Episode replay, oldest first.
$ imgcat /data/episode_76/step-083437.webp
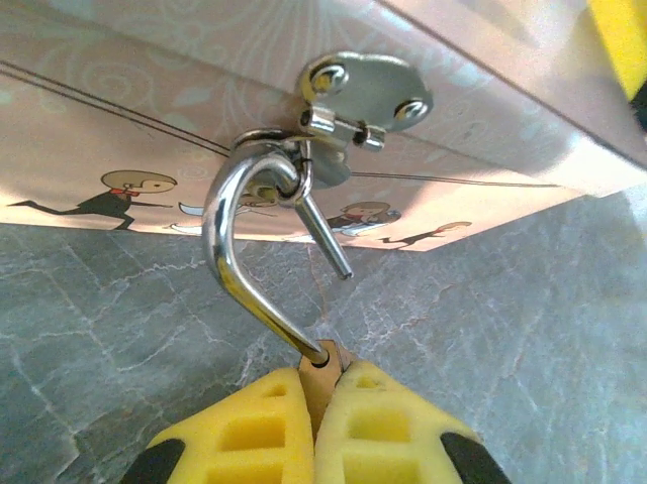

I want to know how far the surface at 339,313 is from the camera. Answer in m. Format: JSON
{"estimate_m": 0.140}
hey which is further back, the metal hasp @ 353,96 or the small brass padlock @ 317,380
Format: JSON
{"estimate": "small brass padlock"}
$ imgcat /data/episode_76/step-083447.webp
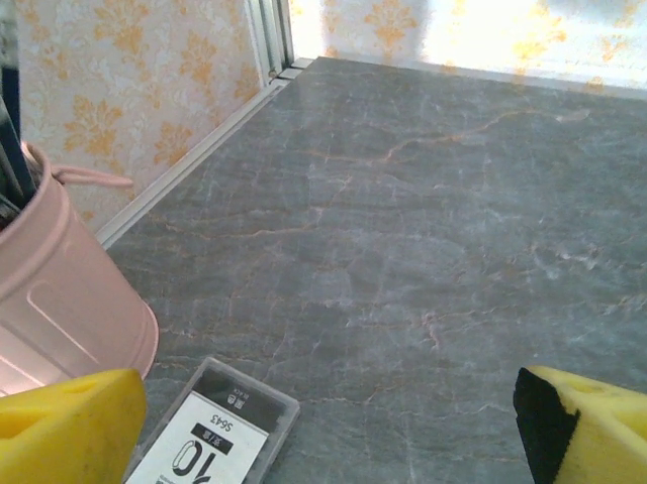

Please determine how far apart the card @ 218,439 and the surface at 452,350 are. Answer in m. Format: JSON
{"estimate_m": 0.124}
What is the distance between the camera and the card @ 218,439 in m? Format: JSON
{"estimate_m": 0.177}
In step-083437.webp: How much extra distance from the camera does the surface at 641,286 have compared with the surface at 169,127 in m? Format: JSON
{"estimate_m": 0.322}
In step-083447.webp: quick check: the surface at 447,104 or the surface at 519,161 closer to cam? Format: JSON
{"estimate": "surface at 519,161"}
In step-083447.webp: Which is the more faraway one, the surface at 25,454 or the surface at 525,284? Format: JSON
{"estimate": "surface at 525,284"}
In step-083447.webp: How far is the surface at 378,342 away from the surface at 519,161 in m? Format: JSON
{"estimate_m": 0.194}
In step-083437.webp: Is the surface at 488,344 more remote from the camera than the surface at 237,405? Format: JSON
{"estimate": true}
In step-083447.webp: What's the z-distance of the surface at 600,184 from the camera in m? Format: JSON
{"estimate_m": 0.283}
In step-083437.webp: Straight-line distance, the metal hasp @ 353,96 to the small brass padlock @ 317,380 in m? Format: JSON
{"estimate_m": 0.057}
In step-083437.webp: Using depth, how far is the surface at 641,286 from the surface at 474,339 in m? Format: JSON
{"estimate_m": 0.313}
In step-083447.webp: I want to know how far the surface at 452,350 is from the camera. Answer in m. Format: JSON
{"estimate_m": 0.208}
